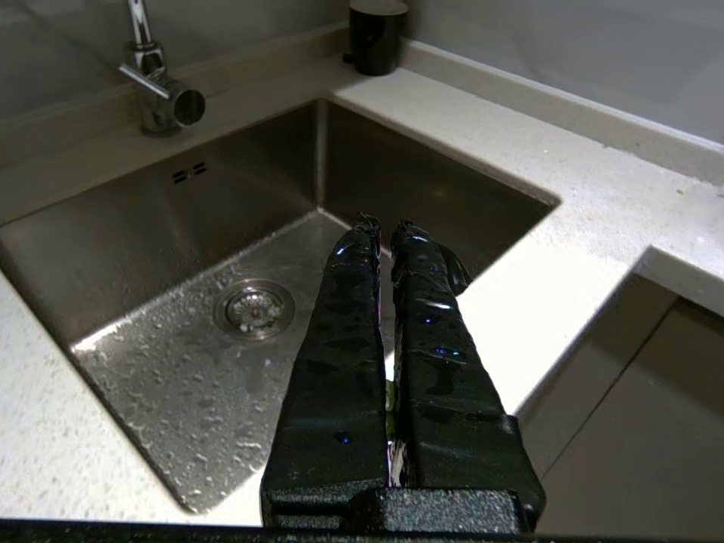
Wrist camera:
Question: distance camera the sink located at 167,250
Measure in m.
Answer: 0.660

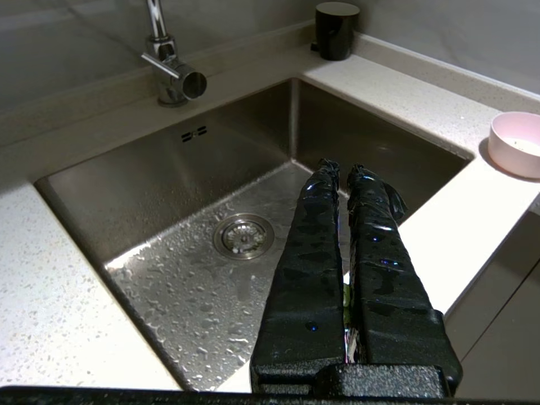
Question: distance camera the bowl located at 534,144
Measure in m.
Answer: 0.528

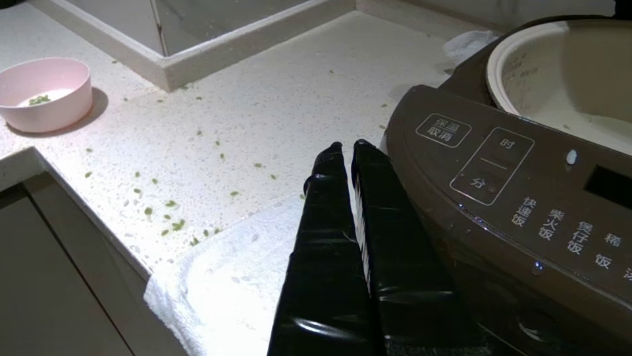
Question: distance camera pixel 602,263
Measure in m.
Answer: 0.141

